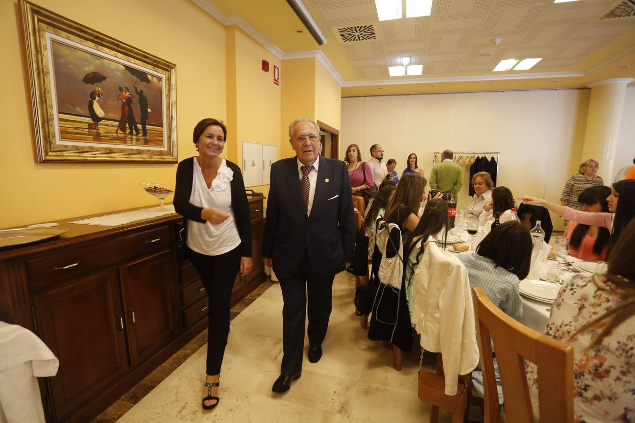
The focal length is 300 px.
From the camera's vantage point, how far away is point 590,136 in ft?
20.1

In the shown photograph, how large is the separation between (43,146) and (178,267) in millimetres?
1101

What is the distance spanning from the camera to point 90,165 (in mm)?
2092

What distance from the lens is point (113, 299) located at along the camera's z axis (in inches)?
68.4

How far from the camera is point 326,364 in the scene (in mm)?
2152

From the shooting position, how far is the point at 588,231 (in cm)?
220

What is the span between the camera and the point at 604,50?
4.55m

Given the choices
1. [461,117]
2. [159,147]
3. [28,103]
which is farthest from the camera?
[461,117]

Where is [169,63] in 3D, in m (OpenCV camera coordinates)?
(-1.31, -1.31, 2.64)

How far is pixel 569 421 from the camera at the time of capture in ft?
2.39

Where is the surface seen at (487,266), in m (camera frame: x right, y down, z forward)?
(0.86, 0.28, 1.51)

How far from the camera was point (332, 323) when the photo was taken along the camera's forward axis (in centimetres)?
272

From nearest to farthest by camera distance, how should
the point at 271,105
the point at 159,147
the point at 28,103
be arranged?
the point at 28,103, the point at 159,147, the point at 271,105

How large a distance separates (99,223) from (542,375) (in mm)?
2226

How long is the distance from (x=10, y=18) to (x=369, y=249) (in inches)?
110

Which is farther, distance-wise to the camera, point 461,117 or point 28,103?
point 461,117

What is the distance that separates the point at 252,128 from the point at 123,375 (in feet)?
9.75

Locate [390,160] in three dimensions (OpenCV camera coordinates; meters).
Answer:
(1.60, -1.11, 6.54)

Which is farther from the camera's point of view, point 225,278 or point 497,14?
point 497,14

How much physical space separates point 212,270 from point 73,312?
27.5 inches

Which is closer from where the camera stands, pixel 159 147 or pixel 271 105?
pixel 159 147

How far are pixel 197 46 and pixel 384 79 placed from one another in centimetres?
421

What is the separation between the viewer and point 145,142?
2.47 meters
